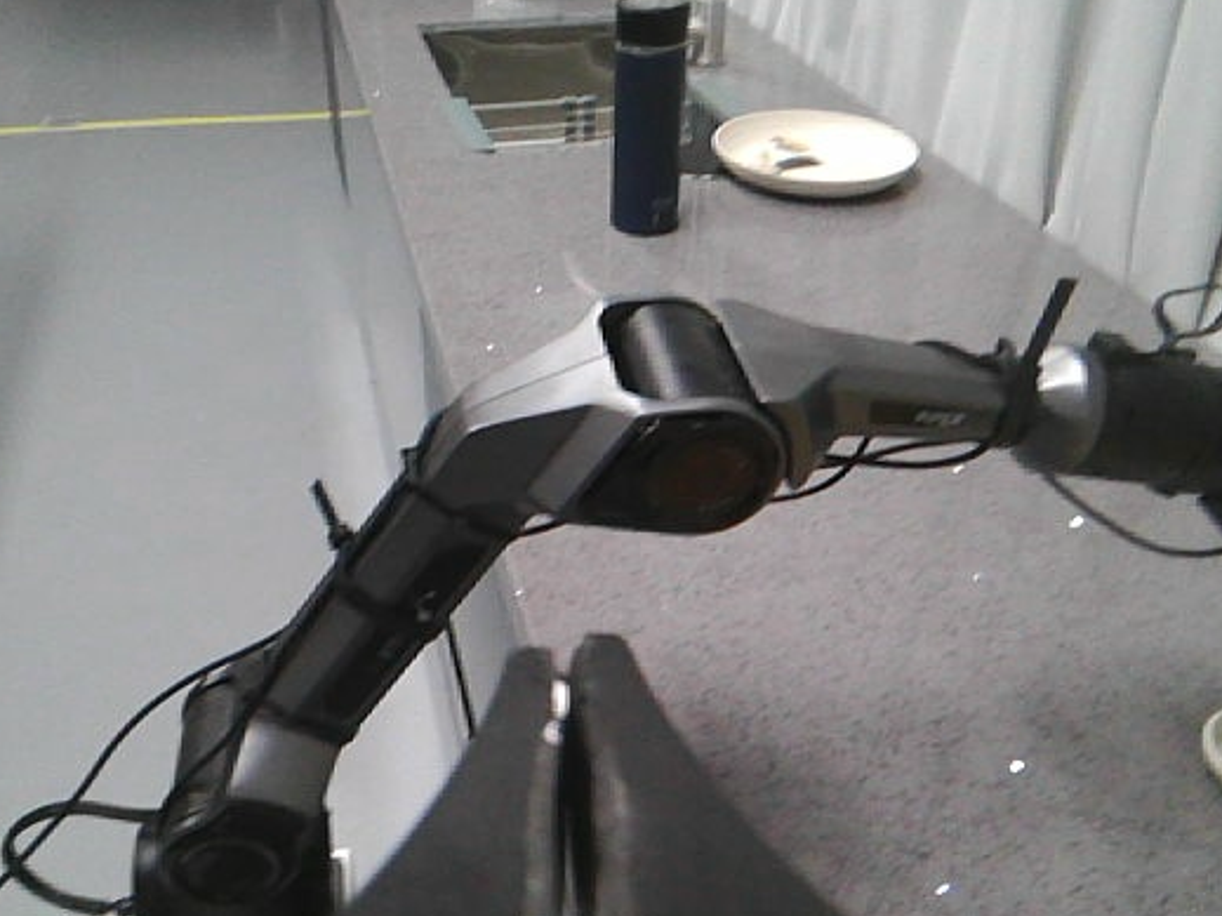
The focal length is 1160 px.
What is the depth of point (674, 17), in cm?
104.6
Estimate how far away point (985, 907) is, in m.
0.528
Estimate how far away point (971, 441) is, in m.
0.494
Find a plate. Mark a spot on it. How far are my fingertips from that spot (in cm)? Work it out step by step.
Where the fingertips would meet: at (587, 731), depth: about 11.7 cm
Plate: at (782, 151), depth: about 128.1 cm
Forward = object depth - fingertip depth = 128.1 - 11.7 = 116.4 cm
Right of the fingertips: about 24.5 cm
Down from the fingertips: about -32.0 cm
Total distance = sqrt(forward^2 + right^2 + down^2) = sqrt(116.4^2 + 24.5^2 + (-32.0)^2) = 123.2 cm
